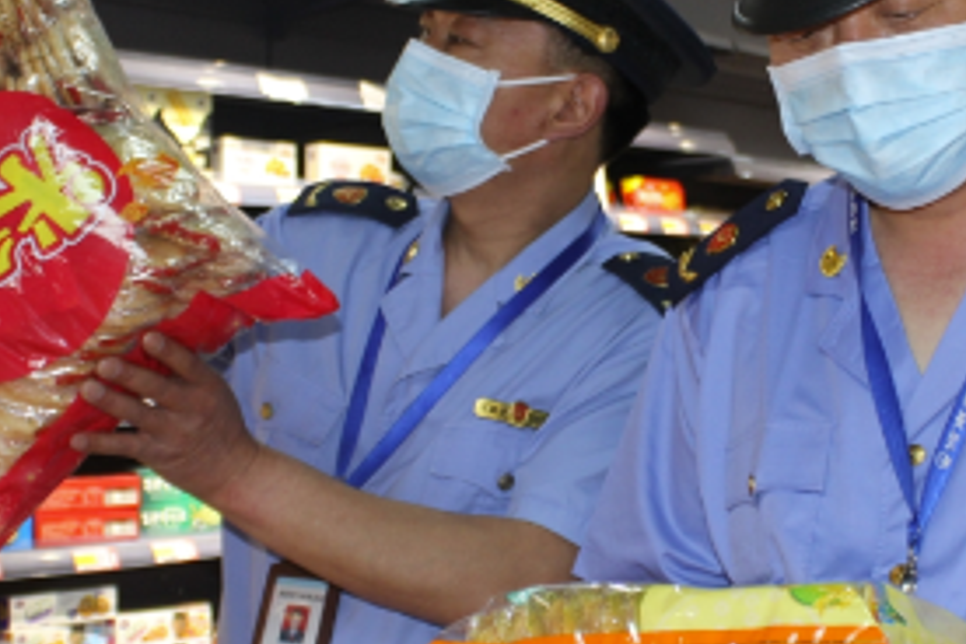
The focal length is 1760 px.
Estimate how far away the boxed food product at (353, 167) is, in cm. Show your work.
Edge pixels: (303, 170), (399, 174)
Actual span ≈ 27.3 cm
Apparent span = √((399 - 303)² + (174 - 170)²) = 96 px
Distance = focal length · actual span / apparent span = 1760 · 27.3 / 96 = 500.5 cm
